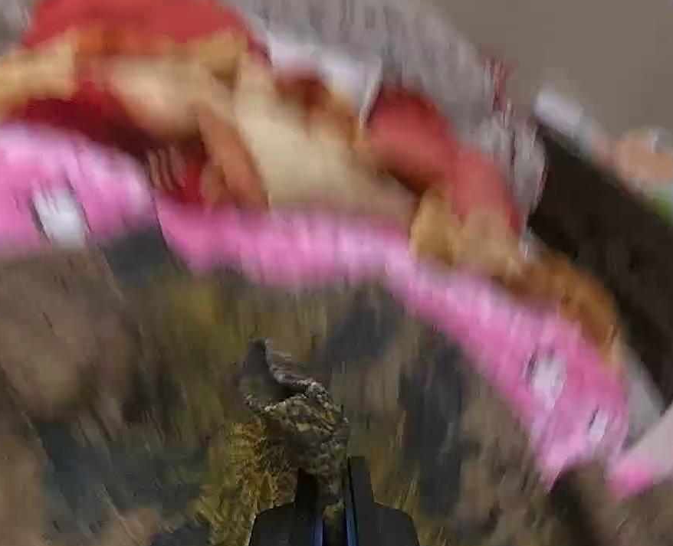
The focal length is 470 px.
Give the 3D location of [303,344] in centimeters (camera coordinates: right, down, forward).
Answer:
(-1.7, 3.7, 23.9)

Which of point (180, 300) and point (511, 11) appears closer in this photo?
point (180, 300)

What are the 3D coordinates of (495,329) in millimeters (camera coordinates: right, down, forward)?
(130, 43, 368)

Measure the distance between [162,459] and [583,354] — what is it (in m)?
0.541

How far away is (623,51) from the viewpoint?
1.370 m

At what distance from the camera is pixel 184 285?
21.9 cm

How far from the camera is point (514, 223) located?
962 millimetres

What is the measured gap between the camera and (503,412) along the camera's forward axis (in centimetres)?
27.2

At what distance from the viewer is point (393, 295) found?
291 mm

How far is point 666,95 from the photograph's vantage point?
1.509m

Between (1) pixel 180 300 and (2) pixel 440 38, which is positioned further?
(2) pixel 440 38

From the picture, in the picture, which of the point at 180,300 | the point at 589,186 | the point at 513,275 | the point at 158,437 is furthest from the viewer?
the point at 589,186

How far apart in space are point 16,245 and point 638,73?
6.450 ft

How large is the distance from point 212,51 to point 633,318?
43.03 inches

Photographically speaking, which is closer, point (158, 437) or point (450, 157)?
point (158, 437)

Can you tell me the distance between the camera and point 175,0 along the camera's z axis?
0.592 metres

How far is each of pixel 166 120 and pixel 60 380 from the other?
21.4 cm

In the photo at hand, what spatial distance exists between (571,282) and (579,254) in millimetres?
710

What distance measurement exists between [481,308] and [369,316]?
15.1 cm

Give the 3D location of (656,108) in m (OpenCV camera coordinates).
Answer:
(1.293, -0.745, 1.540)

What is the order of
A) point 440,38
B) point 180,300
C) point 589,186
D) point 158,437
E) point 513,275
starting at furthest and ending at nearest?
point 589,186 > point 440,38 > point 513,275 > point 180,300 > point 158,437

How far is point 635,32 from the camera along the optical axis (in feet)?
4.351

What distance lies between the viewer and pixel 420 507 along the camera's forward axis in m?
0.215
